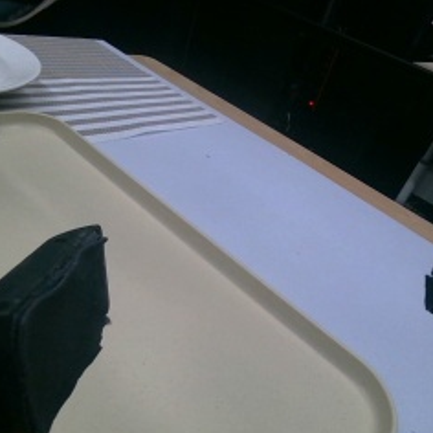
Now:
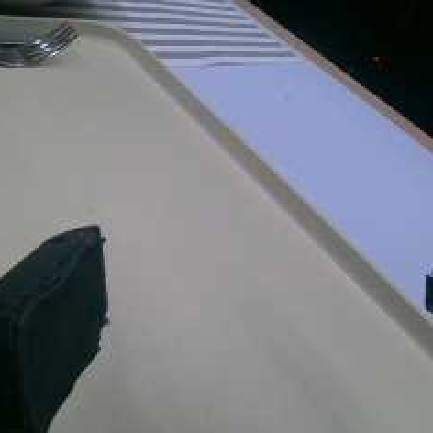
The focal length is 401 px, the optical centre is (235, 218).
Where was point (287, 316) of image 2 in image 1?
[205, 352]
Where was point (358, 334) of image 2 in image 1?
[273, 360]
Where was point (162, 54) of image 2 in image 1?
[89, 131]
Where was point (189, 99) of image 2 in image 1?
[113, 171]
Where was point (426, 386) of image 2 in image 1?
[335, 396]
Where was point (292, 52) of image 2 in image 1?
[214, 114]
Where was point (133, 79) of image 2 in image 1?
[60, 158]
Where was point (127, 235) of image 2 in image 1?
hidden
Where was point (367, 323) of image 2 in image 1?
[281, 349]
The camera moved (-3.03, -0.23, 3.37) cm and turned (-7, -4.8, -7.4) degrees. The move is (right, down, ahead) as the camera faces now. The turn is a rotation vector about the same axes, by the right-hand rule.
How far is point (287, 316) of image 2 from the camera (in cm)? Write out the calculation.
Same point in image 1: (205, 352)
Lens distortion: small
Corrected for the turn = (205, 352) rotated by (7, 4.8, 7.4) degrees = (226, 296)
Disparity in x = 226 − 287 = -61 px
Pixels from centre = 226 − 235 = -9 px
Depth = (focal length × move right − pixels from centre × move ahead) / disparity = (401 × (-3.03) − (-9) × 3.37) / (-61) = (-1215.03 − (-30.33)) / (-61) = -1184.7 / (-61) = 19.4 cm
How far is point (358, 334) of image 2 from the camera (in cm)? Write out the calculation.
Same point in image 1: (273, 360)
Lens distortion: small
Corrected for the turn = (273, 360) rotated by (7, 4.8, 7.4) degrees = (290, 314)
Disparity in x = 290 − 358 = -68 px
Pixels from centre = 290 − 235 = 55 px
Depth = (focal length × move right − pixels from centre × move ahead) / disparity = (401 × (-3.03) − 55 × 3.37) / (-68) = (-1215.03 − 185.35) / (-68) = -1400.38 / (-68) = 20.6 cm
